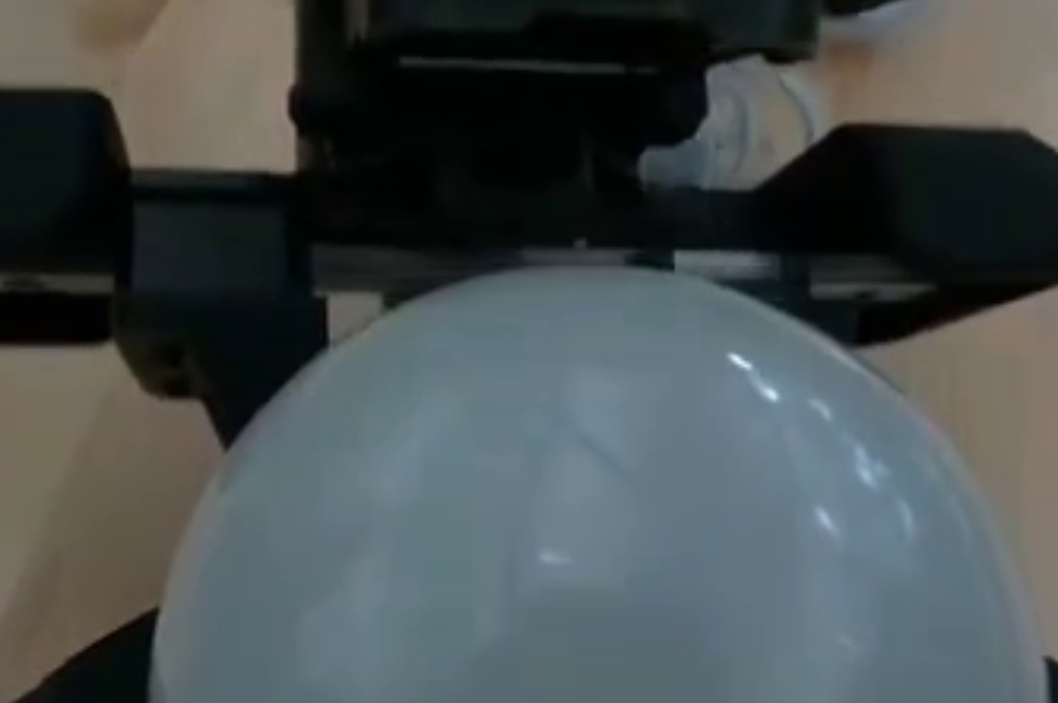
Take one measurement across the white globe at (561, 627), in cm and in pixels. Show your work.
Actual size: about 5.7 cm
Edges: (159, 627), (1027, 627)
Size in pixels = 1027 - 159 = 868 px
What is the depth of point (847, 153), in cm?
15.8
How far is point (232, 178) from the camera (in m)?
0.145
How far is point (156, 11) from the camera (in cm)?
33.4
